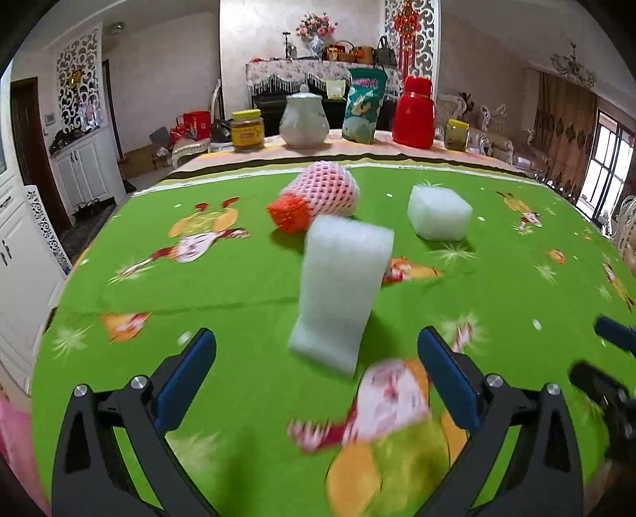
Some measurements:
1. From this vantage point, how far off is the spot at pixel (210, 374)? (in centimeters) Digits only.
15.4
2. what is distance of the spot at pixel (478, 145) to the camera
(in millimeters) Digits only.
2311
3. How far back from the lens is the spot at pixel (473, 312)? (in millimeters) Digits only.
196
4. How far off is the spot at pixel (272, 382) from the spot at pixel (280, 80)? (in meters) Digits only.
2.350
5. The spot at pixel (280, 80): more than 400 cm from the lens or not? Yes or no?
No
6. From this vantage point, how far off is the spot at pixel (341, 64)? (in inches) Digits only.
70.4
